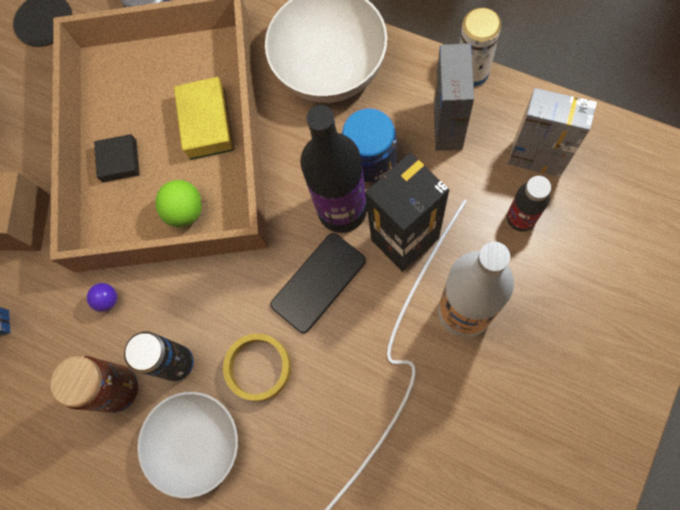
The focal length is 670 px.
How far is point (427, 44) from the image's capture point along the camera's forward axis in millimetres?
1071

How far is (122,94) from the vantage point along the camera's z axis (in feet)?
3.575

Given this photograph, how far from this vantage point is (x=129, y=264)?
1.009 meters

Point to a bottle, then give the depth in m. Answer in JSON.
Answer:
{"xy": [333, 173], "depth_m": 0.801}

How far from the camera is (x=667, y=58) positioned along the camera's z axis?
183.5cm

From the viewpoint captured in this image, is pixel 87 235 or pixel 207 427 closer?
pixel 207 427

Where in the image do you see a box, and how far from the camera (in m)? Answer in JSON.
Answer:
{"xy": [453, 96], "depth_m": 0.868}

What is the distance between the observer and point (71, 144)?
103.9cm

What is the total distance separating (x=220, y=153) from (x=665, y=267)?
0.681 meters

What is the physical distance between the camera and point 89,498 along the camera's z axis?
92.7 cm

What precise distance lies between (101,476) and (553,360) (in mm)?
653

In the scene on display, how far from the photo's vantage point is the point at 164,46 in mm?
1108

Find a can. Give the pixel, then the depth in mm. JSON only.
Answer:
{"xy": [481, 41], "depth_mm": 919}

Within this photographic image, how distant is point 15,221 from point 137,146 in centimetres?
21.6

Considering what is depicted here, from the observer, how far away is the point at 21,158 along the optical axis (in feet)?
3.535

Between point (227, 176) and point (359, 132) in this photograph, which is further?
point (227, 176)

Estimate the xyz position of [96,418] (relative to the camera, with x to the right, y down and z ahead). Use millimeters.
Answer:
(-350, 235, 956)

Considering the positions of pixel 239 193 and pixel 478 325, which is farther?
pixel 239 193

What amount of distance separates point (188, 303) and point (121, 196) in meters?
0.206

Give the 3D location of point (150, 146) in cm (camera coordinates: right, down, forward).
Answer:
(-30.1, -17.3, 106.0)
